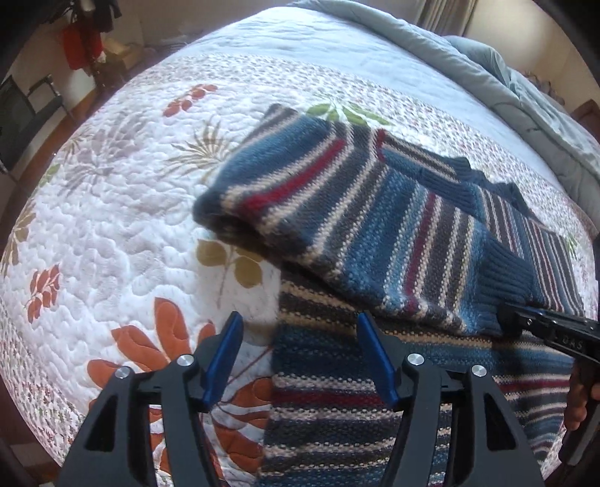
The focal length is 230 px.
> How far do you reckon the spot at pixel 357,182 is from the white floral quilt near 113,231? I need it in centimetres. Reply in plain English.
roughly 22.7 centimetres
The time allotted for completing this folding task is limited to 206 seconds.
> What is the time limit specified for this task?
206 seconds
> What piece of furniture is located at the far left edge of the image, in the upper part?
It is a dark chair with an armrest.
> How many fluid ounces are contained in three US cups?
24 US fluid ounces
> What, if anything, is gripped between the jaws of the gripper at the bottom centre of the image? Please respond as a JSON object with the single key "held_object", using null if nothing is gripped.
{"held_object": null}
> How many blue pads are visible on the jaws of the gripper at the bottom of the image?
There are two blue pads visible.
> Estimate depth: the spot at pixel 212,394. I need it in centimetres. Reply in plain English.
It's 6.3 centimetres away.
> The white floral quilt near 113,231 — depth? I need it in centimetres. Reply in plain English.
Approximately 16.3 centimetres.
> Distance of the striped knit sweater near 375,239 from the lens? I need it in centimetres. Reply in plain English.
About 16.1 centimetres.
